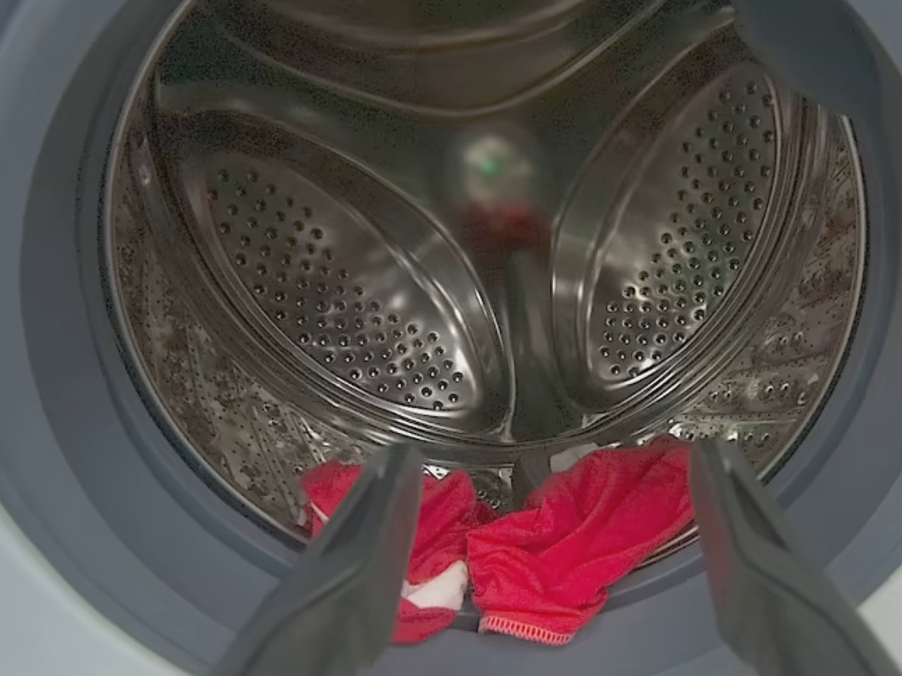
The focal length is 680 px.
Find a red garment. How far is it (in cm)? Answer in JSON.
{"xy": [549, 552], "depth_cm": 32.6}
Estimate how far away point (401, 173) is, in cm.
48.6
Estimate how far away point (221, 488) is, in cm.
29.3
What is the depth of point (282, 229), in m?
0.47
